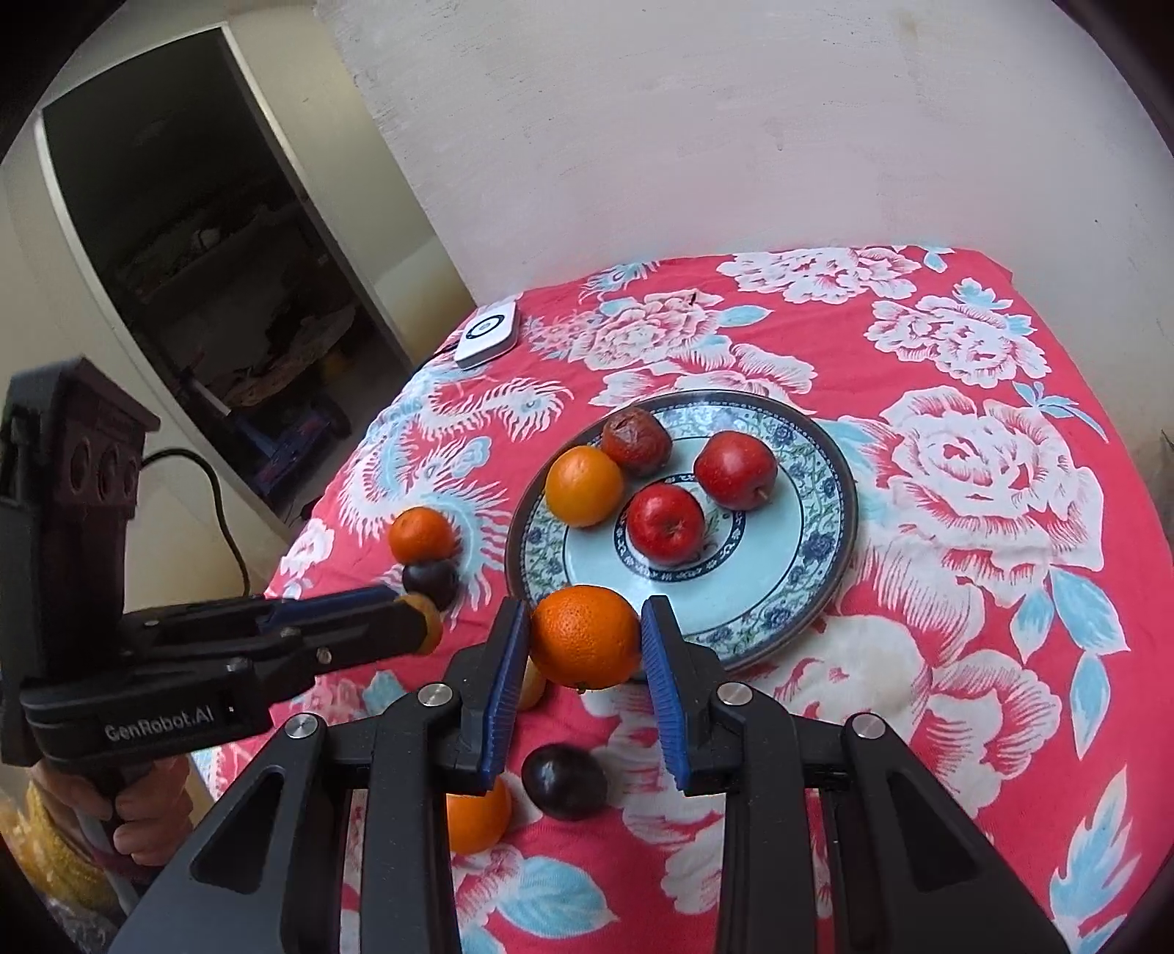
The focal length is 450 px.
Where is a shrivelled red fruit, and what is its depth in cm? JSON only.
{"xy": [637, 442], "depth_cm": 19.5}
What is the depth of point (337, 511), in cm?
32.0
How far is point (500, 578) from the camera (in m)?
0.211
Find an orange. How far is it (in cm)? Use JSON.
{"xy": [585, 630], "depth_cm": 11.5}
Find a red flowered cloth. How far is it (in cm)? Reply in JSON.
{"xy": [919, 343], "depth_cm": 20.8}
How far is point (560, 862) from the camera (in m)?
0.112
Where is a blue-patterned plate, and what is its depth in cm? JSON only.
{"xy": [768, 568], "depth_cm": 15.8}
